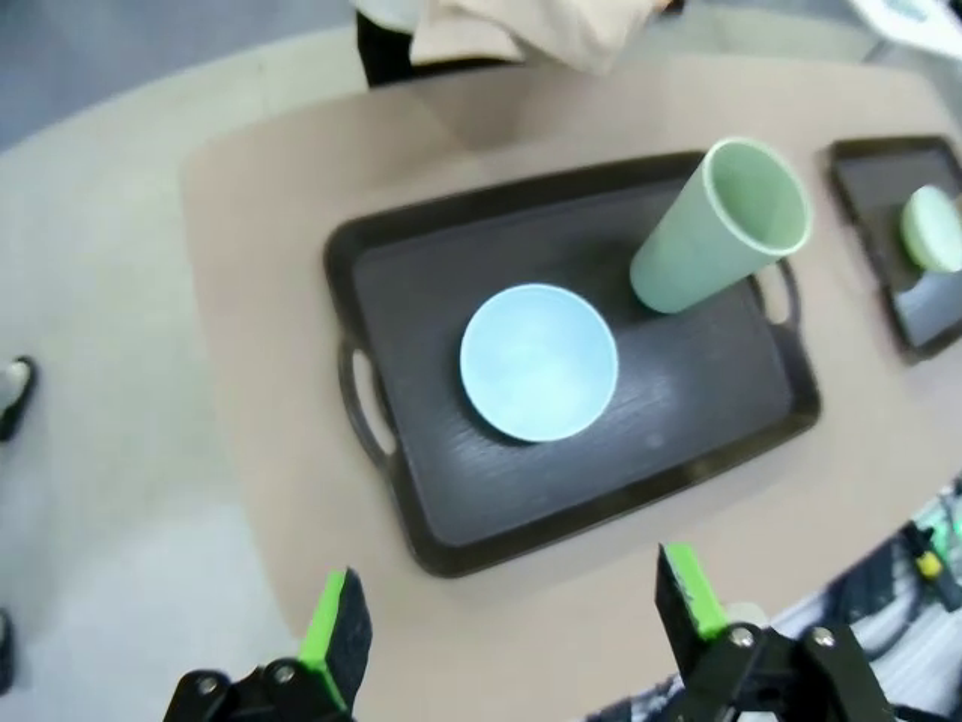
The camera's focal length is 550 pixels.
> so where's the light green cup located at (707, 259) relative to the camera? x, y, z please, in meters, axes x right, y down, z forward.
(0.163, -0.078, 0.349)
